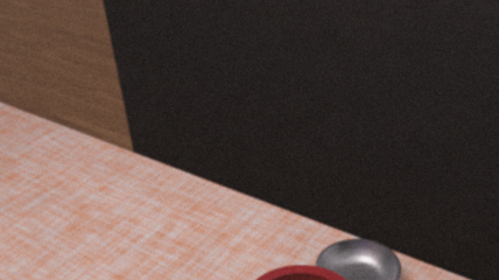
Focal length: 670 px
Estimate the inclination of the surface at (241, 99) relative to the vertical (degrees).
0 degrees.
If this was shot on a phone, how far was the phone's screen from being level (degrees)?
59 degrees.
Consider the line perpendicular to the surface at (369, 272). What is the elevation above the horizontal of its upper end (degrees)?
89 degrees.
